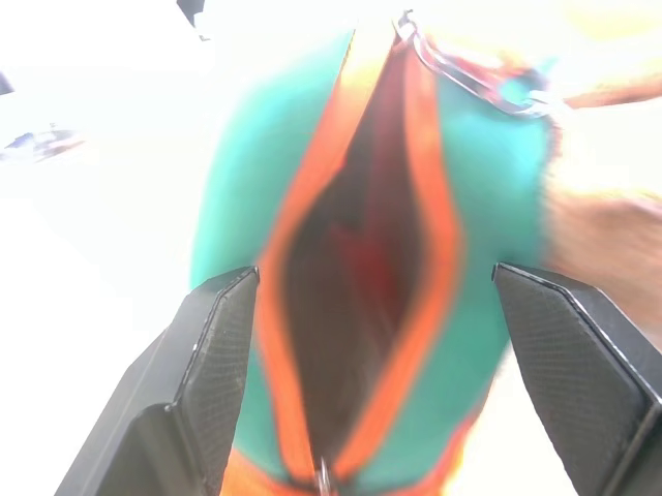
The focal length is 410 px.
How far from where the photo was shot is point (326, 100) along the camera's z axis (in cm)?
10.0

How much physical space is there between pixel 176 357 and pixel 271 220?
0.165ft

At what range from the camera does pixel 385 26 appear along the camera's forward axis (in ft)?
0.30

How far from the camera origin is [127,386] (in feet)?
0.20

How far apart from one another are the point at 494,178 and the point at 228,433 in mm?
80

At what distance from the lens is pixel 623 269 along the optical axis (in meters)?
0.08

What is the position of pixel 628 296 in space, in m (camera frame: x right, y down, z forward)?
(0.063, 0.010, 0.084)

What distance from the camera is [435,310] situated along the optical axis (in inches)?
4.28

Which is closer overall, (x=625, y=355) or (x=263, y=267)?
(x=625, y=355)

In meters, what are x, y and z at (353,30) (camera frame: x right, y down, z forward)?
(0.005, -0.050, 0.092)

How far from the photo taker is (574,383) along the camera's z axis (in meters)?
0.07

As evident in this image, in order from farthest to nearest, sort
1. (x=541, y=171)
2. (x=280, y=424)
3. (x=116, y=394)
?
(x=280, y=424) > (x=541, y=171) > (x=116, y=394)

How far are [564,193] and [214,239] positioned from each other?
0.08 metres

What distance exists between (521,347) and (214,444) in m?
0.07

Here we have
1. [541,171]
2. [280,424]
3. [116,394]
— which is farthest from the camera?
[280,424]

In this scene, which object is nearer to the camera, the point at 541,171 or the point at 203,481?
the point at 203,481

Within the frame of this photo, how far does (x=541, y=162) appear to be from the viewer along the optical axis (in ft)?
0.30

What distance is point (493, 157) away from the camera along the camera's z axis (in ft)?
0.31

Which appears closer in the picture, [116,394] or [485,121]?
[116,394]

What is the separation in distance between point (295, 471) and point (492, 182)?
10.4 centimetres

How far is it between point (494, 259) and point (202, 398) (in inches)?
2.92

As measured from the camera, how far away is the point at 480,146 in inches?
3.77

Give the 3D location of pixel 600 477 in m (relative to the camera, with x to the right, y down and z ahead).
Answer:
(0.044, 0.037, 0.065)
